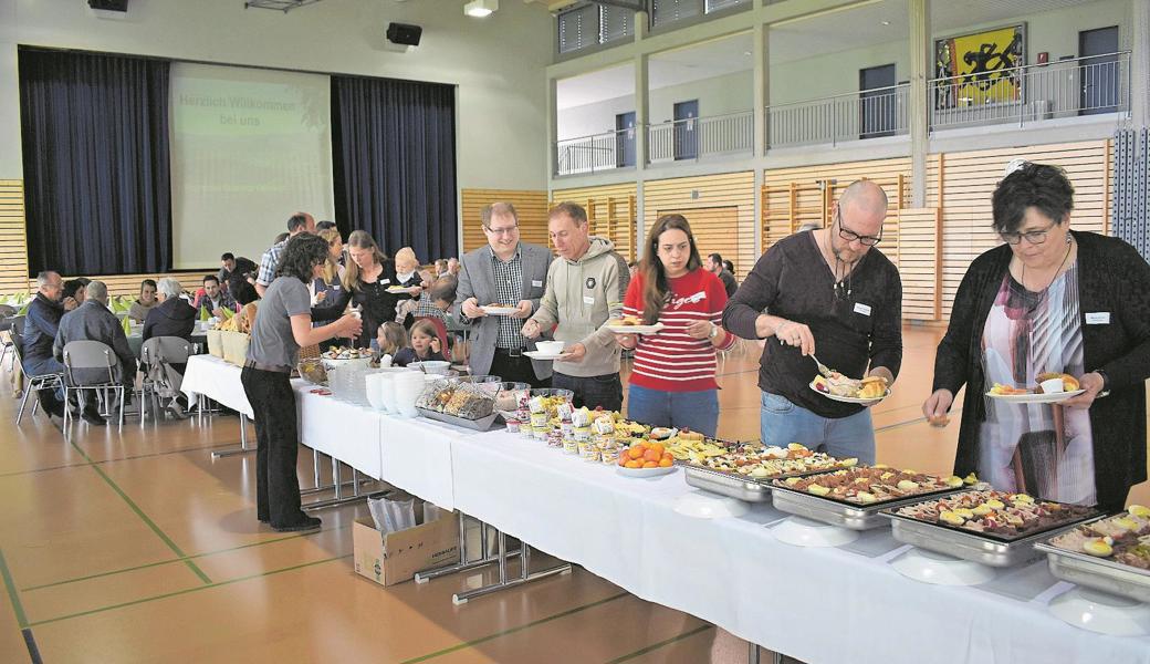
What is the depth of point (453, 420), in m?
3.301
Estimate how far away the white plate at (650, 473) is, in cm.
252.1
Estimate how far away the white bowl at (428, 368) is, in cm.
409.0
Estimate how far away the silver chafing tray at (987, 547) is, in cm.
173.3
